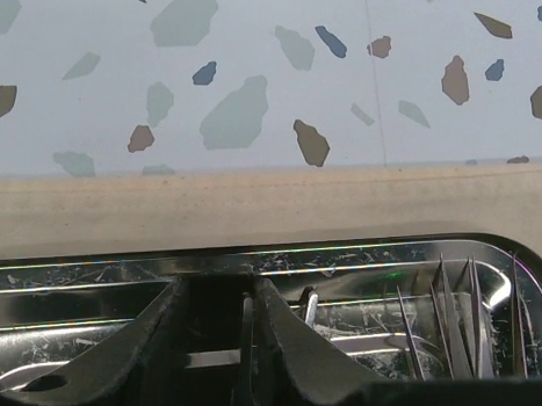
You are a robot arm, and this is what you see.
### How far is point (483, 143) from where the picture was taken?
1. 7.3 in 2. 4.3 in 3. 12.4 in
1. 7.3 in

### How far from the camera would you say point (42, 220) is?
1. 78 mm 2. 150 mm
2. 150 mm

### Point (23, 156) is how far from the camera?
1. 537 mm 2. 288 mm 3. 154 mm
3. 154 mm

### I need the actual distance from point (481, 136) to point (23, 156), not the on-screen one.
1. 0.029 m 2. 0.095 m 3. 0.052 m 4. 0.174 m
4. 0.174 m

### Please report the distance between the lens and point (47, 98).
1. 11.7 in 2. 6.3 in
2. 6.3 in

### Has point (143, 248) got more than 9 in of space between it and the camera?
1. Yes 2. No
2. No

